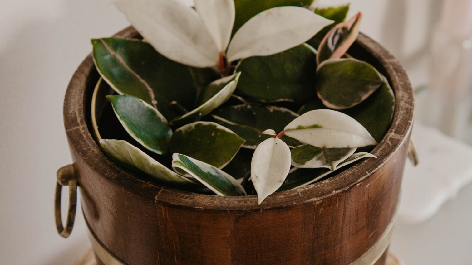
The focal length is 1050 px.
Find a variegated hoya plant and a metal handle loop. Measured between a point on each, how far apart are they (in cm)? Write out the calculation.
Variegated hoya plant: pixel (239, 87), depth ≈ 62.6 cm
Metal handle loop: pixel (73, 197), depth ≈ 60.7 cm
Gap across the image ≈ 11.6 cm
Depth gap = 62.6 - 60.7 = 1.9 cm
Distance = sqrt(gap across the image^2 + depth gap^2) = sqrt(11.6^2 + 1.9^2) = 11.8 cm
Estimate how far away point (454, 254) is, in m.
0.90
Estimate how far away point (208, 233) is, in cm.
53.8
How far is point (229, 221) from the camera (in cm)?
53.2
